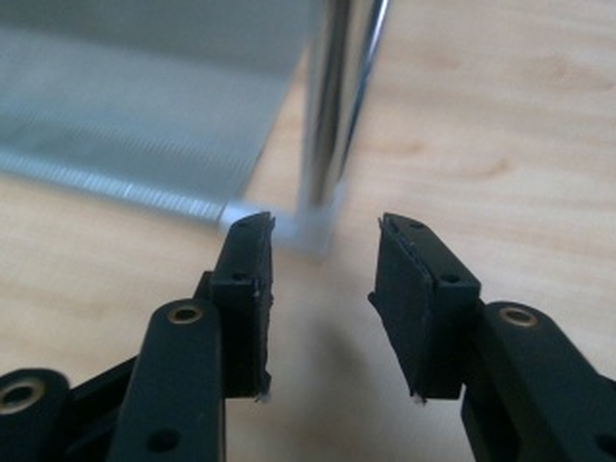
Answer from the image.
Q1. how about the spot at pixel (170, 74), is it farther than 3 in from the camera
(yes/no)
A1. Yes

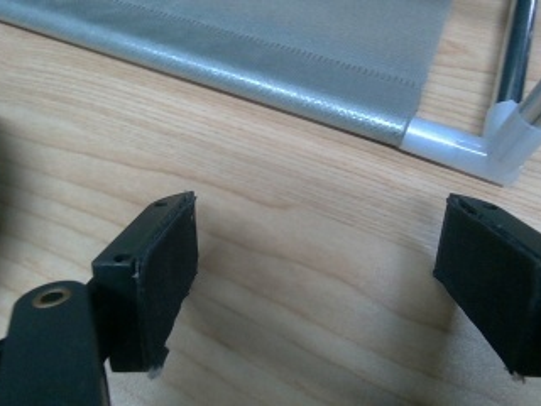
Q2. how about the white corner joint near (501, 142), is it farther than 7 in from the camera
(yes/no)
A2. No

